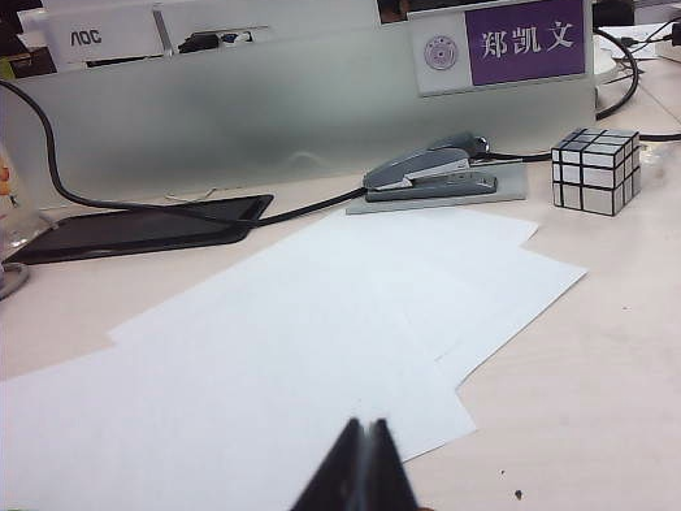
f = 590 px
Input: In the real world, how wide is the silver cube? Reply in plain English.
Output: From the image, the width of the silver cube is estimated at 7.9 cm.
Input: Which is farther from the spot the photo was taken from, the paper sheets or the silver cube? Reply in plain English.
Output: As for the paper sheets and the silver cube, the farther away is the silver cube.
